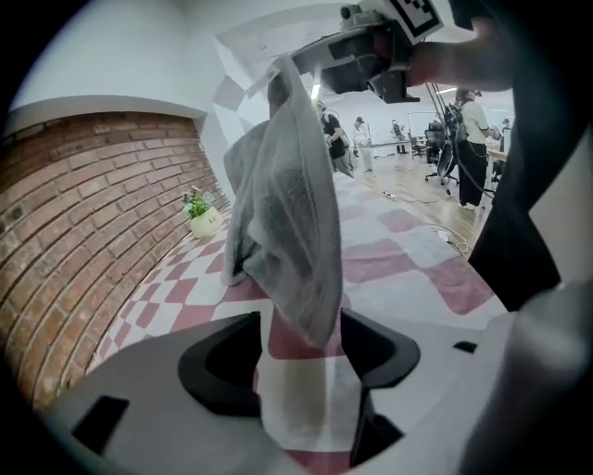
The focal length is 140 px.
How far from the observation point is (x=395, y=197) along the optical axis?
6.179 feet

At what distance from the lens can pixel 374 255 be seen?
16.7 centimetres

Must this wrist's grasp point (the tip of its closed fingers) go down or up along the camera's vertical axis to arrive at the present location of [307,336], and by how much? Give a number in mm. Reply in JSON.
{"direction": "down", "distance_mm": 34}

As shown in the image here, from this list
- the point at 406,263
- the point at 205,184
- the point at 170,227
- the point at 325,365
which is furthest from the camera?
the point at 205,184

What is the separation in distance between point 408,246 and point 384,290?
0.080m

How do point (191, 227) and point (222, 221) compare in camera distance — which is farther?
point (222, 221)

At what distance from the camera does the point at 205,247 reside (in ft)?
1.226

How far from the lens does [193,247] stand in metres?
0.410

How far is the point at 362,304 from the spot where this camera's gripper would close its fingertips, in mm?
56

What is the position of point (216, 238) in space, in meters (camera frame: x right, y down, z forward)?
(-0.255, -0.003, 0.395)

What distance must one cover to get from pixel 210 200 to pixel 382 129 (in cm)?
486.6

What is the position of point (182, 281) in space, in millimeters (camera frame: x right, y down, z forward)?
(-264, 94, 254)

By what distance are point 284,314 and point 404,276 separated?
136 mm

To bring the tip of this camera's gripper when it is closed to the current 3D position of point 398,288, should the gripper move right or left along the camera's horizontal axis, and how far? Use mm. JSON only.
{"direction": "right", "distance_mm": 93}

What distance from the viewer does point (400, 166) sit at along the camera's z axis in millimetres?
3046

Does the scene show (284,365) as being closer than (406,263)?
Yes

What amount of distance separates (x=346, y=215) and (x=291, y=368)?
0.262 m

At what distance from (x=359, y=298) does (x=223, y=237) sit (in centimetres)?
39.4

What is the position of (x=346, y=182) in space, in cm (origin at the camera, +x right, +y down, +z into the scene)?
(17.8, -21.5, 48.4)

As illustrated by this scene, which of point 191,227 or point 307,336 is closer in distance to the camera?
point 307,336

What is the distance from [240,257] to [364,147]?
4.265m

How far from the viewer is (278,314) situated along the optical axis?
0.142 m

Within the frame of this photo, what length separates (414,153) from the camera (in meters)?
3.076

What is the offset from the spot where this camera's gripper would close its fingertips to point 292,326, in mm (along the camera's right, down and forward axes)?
(-15, 32, 16)

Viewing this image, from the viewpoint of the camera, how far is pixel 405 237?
172 millimetres

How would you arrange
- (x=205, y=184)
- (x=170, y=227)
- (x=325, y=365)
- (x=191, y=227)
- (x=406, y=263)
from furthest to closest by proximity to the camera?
(x=205, y=184) > (x=170, y=227) > (x=191, y=227) > (x=406, y=263) > (x=325, y=365)

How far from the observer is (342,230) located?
9.29 inches
